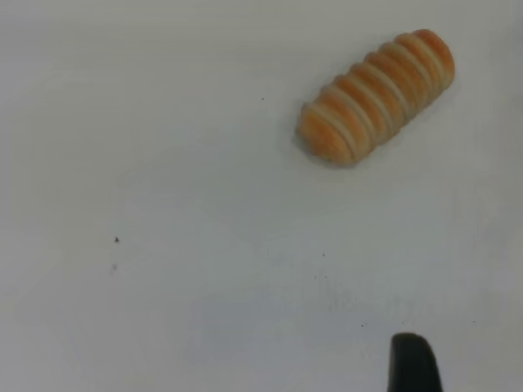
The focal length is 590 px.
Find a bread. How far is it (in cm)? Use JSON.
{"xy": [368, 102], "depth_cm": 45.7}
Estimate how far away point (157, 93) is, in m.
0.48
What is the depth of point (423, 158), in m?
0.49
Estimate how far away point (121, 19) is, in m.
0.49
